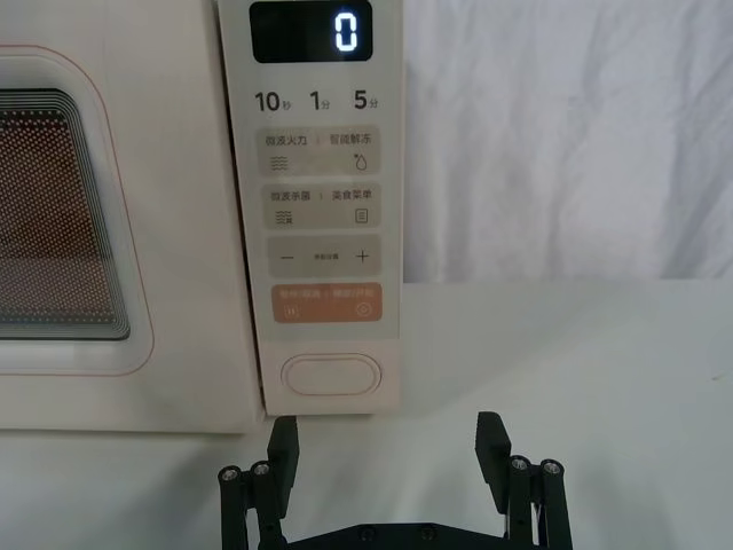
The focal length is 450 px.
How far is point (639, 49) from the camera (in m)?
0.472
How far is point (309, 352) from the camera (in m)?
0.256
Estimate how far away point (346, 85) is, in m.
0.204
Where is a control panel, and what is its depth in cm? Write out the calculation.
Position in the image: (326, 206)
Edges: (243, 207), (402, 205)
Apparent size = √((402 - 243)² + (207 - 205)²) = 159 px
True size ≈ 7.9 cm
Distance from the camera = focal length · true size / apparent size = 450 · 7.9 / 159 = 22.4 cm
